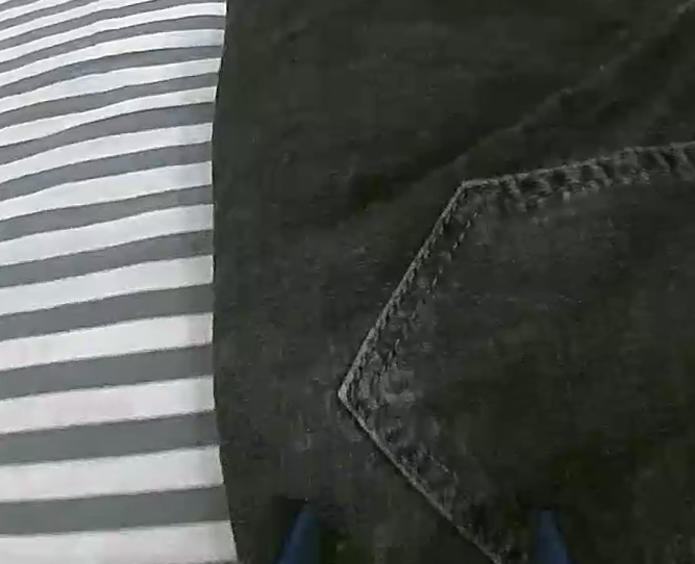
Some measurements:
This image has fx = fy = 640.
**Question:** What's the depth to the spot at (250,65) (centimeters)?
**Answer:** 18.3cm

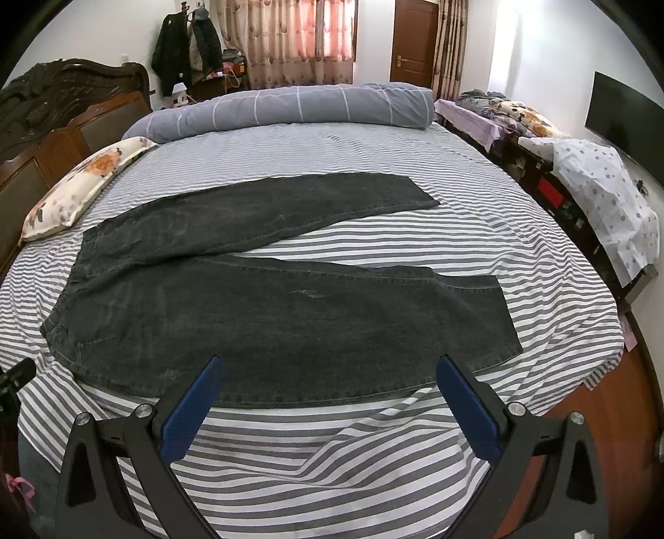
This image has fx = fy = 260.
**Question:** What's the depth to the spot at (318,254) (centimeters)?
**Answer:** 40.9cm

